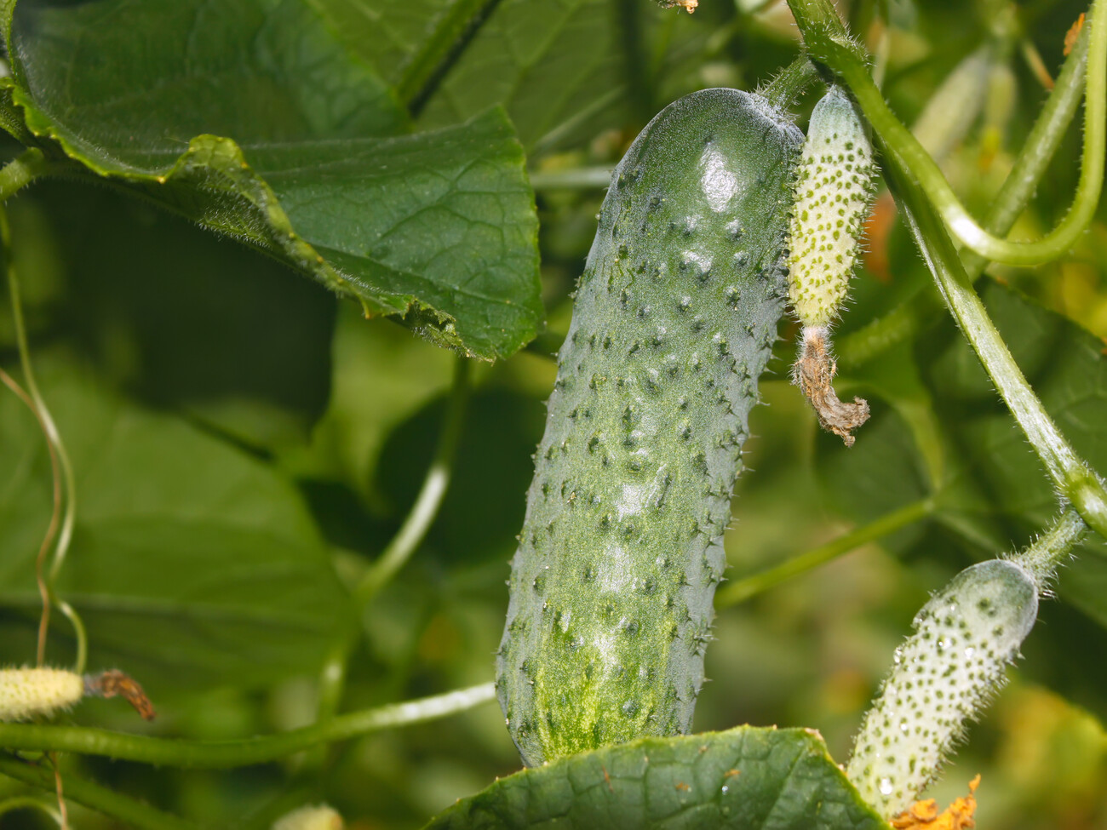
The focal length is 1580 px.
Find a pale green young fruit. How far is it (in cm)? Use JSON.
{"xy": [941, 681], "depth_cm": 24.5}
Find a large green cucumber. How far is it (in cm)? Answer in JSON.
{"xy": [646, 432], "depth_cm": 26.0}
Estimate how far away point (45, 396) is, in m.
0.331
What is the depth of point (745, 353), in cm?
26.5
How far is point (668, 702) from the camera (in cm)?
26.0
